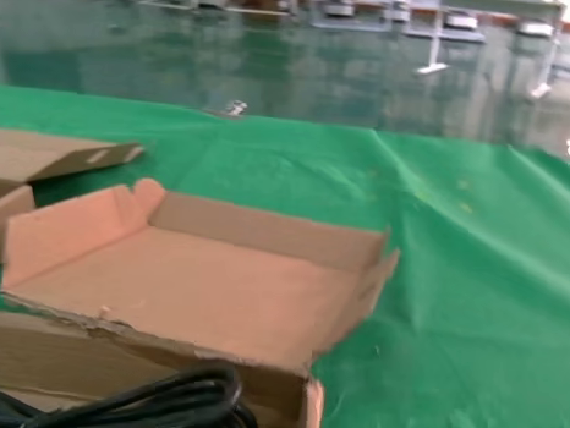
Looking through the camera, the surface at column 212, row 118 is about 29.7 inches away.
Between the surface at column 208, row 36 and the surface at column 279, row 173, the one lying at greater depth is the surface at column 208, row 36.
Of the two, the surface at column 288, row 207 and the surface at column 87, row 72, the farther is the surface at column 87, row 72.
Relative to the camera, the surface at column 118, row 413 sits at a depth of 9.3 inches.
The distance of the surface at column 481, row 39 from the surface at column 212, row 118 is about 169.6 inches.
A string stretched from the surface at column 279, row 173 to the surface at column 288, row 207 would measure 3.3 inches.
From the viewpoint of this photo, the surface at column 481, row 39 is 171.1 inches away.
